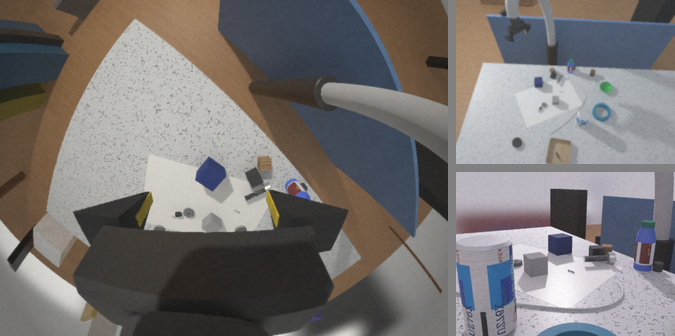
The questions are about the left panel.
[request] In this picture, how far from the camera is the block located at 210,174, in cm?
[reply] Estimated at 40.2 centimetres.
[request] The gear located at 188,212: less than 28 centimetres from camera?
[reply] No
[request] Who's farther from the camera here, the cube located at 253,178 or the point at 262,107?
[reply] The point at 262,107, it's more distant.
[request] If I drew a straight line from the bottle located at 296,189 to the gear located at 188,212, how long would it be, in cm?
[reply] About 30.3 centimetres apart.
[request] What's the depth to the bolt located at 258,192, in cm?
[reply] Maybe 46.7 centimetres.
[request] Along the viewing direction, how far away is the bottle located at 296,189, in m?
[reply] Approximately 0.433 metres.
